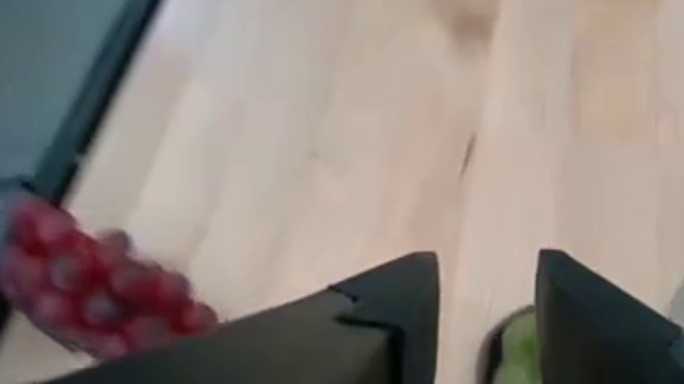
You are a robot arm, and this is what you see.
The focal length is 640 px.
- If I'm looking through this camera, how far away is the green round fruit seen at 518,375? Roughly is fine. Tell me briefly.
- 9 inches, roughly.
- If I'm looking through this camera, how far away is the surface at 97,133? Roughly is fine. Tell me briefly.
- 17 inches, roughly.
- If I'm looking through this camera, how far away is the surface at 329,361? Roughly is fine. Tell me briefly.
- 2 inches, roughly.
- If I'm looking through this camera, how far away is the surface at 513,335? Roughly is fine. Tell me briefly.
- 10 inches, roughly.
- If I'm looking through this camera, how far away is the surface at 74,143? Roughly is fine. Tell me briefly.
- 17 inches, roughly.
- If I'm looking through this camera, how far away is the surface at 252,305? Roughly is fine. Tell me briefly.
- 13 inches, roughly.
- How far is the surface at 400,62 from where the picture was taken? Roughly is fine. Tell me briefly.
- Somewhere near 16 inches.
